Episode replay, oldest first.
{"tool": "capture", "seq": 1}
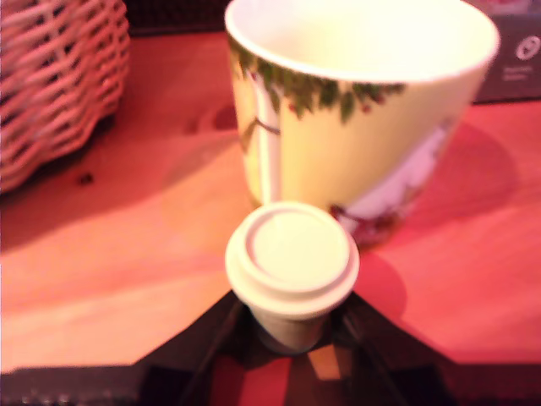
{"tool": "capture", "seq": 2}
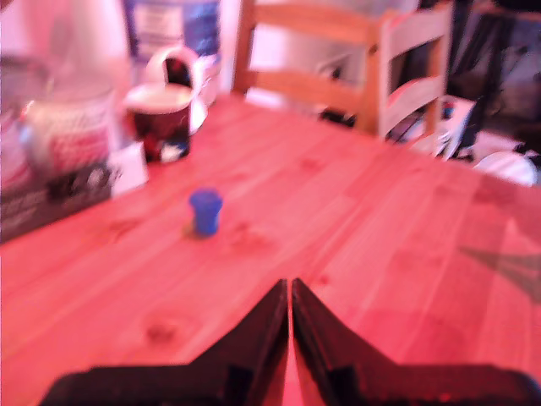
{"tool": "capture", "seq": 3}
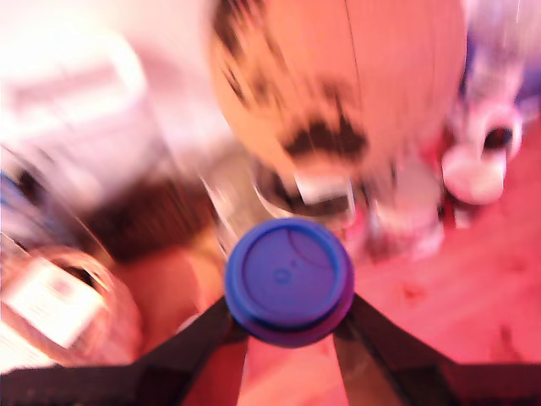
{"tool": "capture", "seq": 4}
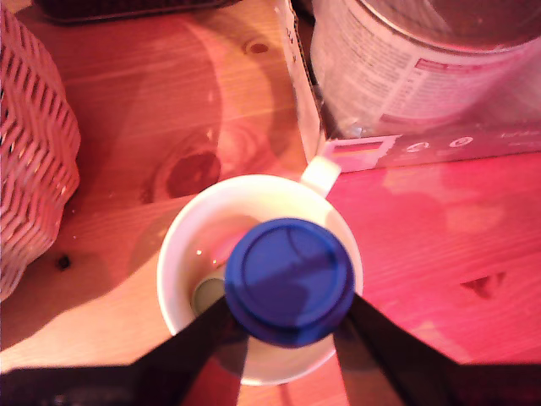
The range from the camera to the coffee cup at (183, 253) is 0.162 m.
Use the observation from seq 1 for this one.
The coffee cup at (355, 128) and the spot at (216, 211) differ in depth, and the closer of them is the coffee cup at (355, 128).
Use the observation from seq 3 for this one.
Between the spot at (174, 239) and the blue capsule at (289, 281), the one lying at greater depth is the spot at (174, 239).
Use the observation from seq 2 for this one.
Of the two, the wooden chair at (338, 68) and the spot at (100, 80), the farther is the wooden chair at (338, 68).
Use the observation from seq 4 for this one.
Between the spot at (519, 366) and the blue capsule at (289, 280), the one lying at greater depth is the blue capsule at (289, 280).
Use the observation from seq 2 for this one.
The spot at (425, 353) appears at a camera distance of 0.300 m.
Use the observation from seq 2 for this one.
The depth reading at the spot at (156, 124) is 0.474 m.
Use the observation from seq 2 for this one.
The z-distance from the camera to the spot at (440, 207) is 0.477 m.
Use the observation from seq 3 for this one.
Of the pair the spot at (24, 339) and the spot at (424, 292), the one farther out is the spot at (424, 292).
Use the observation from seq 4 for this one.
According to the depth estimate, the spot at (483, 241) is 0.244 m from the camera.
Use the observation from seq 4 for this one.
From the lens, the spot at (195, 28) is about 0.274 m away.
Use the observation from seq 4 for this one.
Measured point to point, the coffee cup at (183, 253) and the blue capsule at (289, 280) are 0.082 m apart.
